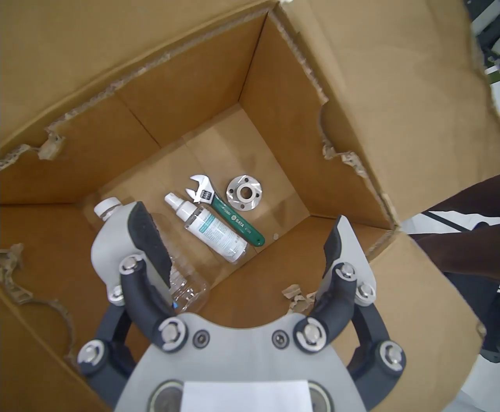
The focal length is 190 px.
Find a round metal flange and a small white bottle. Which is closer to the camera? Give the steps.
Round metal flange: at (243, 192), depth ≈ 30.0 cm
Small white bottle: at (202, 223), depth ≈ 25.5 cm
Comparison: 25.5 < 30.0
Closer: small white bottle
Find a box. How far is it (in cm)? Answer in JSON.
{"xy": [351, 110], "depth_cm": 16.1}
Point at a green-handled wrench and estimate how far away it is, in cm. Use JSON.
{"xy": [205, 193], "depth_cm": 28.4}
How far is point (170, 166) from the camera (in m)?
0.281
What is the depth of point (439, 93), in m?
0.159
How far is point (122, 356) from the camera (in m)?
0.066
